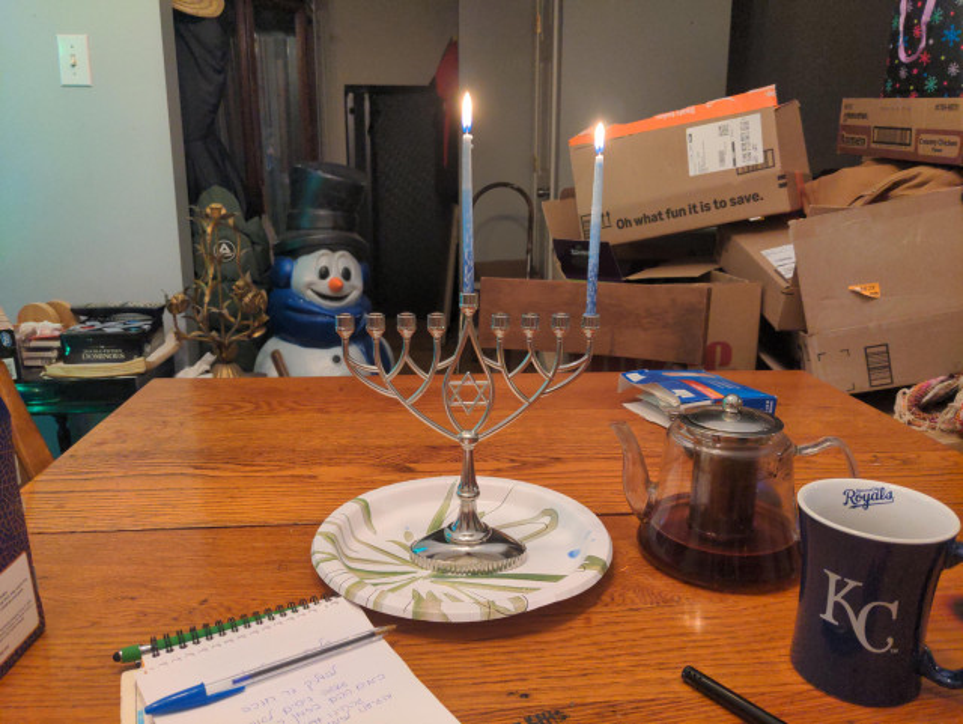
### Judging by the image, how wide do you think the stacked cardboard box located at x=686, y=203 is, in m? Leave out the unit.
0.44

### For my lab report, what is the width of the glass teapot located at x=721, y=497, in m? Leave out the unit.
0.16

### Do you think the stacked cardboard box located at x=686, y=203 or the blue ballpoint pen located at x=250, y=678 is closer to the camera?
blue ballpoint pen

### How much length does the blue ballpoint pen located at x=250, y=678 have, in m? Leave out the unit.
0.15

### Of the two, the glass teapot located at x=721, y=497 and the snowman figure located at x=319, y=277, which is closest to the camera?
glass teapot

